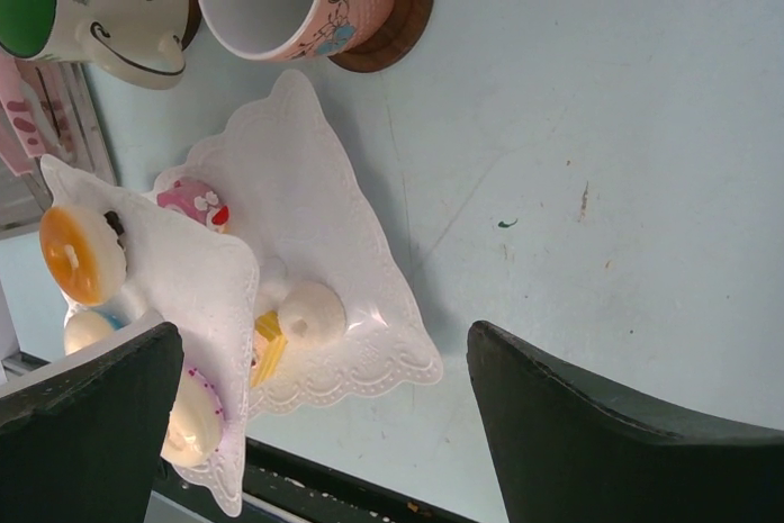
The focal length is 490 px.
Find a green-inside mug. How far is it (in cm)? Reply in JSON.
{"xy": [119, 34], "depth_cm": 33.3}
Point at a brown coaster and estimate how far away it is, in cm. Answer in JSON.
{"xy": [378, 53], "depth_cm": 31.5}
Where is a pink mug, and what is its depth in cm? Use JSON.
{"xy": [276, 30], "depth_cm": 27.4}
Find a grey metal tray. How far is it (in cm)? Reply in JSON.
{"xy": [10, 199], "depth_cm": 64.3}
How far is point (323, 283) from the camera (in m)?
0.399
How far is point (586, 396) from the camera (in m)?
0.085
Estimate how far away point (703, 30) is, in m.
0.234
